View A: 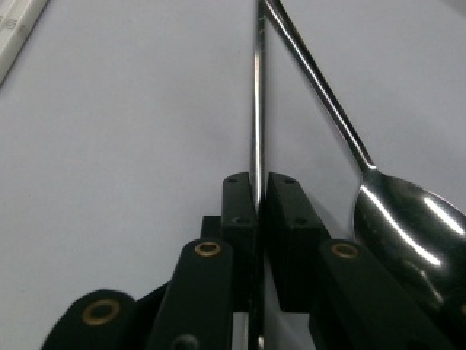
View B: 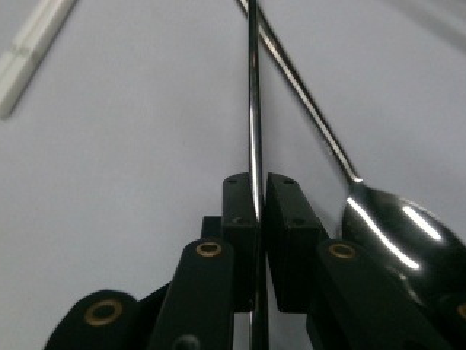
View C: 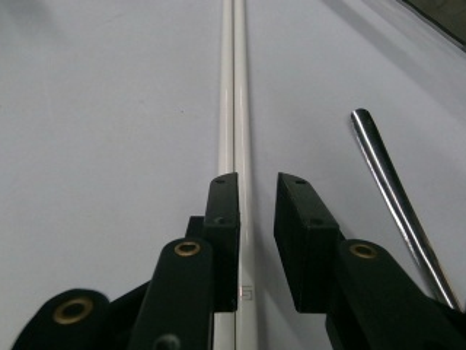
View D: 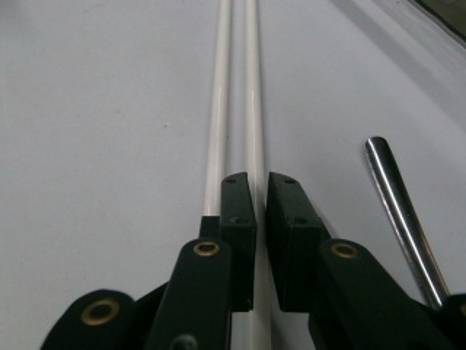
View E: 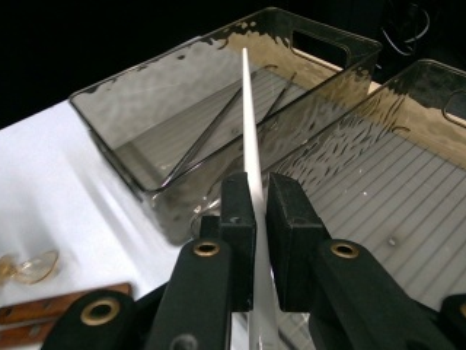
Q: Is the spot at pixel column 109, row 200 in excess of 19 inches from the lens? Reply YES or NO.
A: NO
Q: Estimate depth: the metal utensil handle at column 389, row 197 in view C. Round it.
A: 5 inches
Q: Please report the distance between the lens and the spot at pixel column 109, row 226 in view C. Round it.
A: 5 inches
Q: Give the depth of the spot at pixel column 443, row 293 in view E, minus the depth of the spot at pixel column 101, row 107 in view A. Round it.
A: 4 inches
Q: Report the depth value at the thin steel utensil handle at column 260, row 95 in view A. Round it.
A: 5 inches
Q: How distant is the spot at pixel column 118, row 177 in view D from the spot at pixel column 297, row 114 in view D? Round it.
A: 3 inches
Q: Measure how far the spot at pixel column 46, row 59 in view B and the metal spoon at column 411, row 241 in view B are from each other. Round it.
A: 7 inches
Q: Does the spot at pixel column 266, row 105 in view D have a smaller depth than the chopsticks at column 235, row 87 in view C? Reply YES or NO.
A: YES
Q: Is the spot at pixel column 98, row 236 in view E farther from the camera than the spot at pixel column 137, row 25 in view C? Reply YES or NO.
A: YES
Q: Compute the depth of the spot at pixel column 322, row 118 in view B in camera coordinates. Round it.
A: 5 inches
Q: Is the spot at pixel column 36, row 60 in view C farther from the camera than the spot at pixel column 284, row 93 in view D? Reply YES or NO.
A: YES
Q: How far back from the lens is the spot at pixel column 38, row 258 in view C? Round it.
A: 5 inches
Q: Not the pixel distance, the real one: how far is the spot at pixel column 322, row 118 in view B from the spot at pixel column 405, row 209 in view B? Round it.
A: 2 inches
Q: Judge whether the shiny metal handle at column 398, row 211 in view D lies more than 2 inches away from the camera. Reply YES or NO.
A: YES
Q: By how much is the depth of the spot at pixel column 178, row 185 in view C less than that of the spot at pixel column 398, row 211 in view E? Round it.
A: 5 inches
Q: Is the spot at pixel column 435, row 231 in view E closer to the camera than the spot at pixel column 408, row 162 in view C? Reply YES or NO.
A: NO
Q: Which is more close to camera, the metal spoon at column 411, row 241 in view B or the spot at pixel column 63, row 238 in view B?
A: the metal spoon at column 411, row 241 in view B
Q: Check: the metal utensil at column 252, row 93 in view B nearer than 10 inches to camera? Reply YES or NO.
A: YES
